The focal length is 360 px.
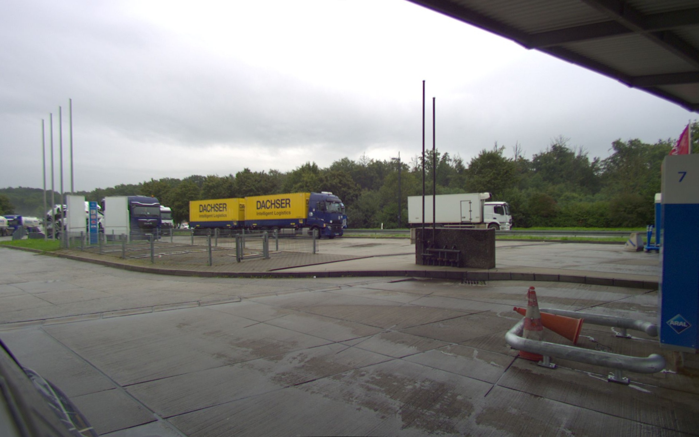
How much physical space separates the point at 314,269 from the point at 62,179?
2643 centimetres

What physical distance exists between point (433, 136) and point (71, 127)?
26.5 meters

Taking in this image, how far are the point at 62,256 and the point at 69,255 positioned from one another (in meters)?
0.62

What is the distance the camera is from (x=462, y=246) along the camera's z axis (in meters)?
9.95

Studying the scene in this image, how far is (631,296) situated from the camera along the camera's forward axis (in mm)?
6903

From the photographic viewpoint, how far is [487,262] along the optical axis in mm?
9516

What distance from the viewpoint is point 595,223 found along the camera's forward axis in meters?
37.8

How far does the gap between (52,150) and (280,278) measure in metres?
29.1

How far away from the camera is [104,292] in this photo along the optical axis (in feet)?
26.6

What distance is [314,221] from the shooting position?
31051mm

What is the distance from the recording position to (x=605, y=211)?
1483 inches

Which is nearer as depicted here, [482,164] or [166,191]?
[482,164]

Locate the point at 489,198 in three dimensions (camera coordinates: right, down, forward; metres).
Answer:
(14.01, -1.74, 35.06)

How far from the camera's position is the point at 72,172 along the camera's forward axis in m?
25.2

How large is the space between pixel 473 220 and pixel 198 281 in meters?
31.0

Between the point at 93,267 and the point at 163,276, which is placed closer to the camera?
the point at 163,276

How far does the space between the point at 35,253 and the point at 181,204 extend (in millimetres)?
49917

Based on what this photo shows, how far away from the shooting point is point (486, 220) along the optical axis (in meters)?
35.1

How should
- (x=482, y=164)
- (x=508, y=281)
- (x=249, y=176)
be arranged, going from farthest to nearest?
(x=249, y=176), (x=482, y=164), (x=508, y=281)

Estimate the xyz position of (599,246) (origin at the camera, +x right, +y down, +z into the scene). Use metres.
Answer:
(13.42, 1.51, 19.05)

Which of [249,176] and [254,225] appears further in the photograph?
[249,176]

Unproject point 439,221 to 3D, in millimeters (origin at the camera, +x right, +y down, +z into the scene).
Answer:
(9890, 476, 37427)

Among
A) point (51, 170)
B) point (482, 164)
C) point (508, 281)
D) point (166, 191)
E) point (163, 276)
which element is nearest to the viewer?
point (508, 281)
